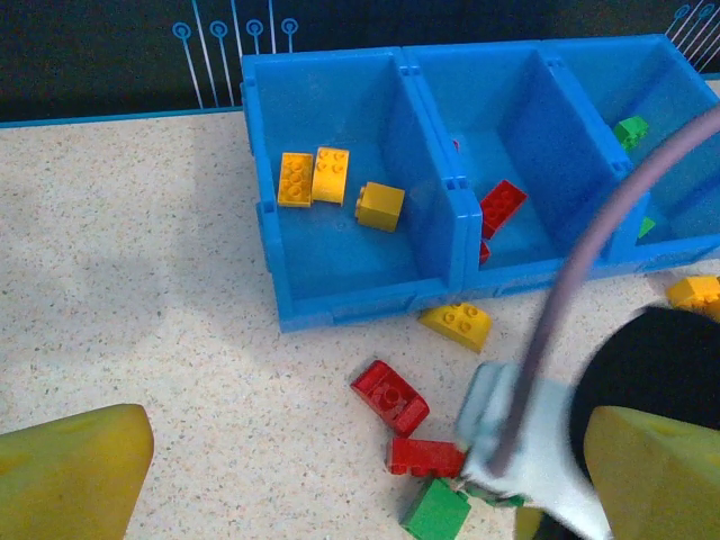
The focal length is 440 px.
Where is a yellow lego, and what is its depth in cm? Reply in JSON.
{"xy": [461, 323], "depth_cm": 38.9}
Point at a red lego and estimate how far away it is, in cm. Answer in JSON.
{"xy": [396, 402], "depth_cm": 34.8}
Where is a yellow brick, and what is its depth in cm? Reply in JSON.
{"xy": [331, 163], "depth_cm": 43.6}
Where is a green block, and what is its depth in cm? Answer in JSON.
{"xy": [435, 516], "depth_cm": 30.5}
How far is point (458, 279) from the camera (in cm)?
36.0
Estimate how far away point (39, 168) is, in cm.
44.9
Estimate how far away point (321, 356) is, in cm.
38.4
